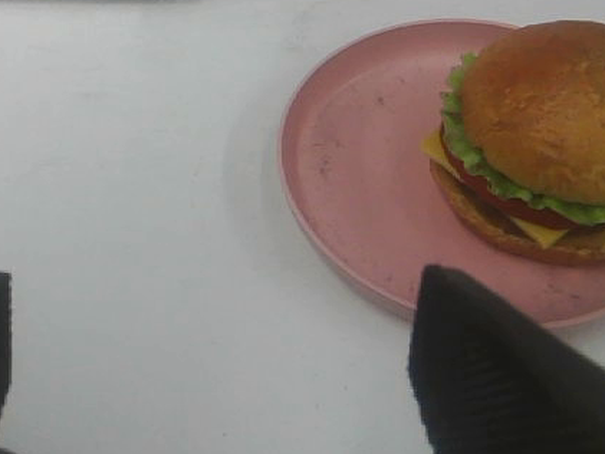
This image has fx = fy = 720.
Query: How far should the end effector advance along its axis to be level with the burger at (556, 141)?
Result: about 18.9 cm
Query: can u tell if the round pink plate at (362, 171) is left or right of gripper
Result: right
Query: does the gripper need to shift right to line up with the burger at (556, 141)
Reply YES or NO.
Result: YES
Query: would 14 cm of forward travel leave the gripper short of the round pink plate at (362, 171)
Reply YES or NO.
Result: YES
